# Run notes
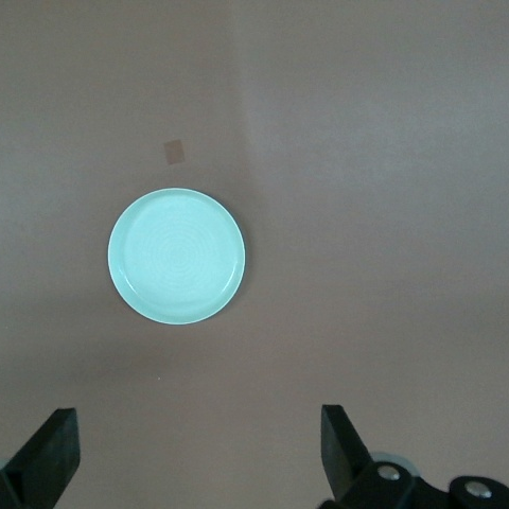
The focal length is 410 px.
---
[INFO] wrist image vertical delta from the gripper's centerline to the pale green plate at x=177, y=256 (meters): 0.031 up
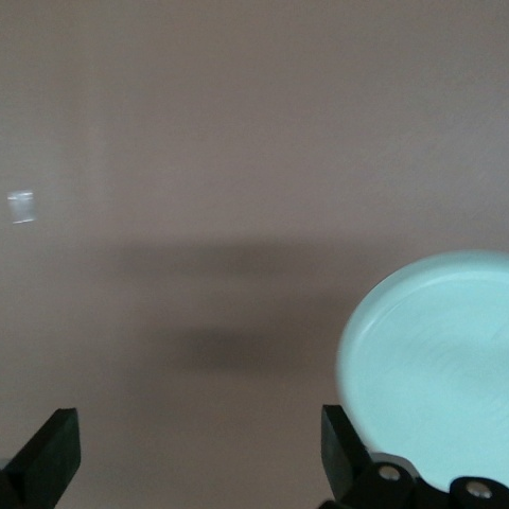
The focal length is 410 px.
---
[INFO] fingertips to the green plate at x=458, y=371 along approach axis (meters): 0.124
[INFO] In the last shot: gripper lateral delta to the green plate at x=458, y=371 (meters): 0.174 to the right
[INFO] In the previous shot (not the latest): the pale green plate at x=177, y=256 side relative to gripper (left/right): left
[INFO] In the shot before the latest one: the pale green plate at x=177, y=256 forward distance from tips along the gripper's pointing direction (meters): 0.405
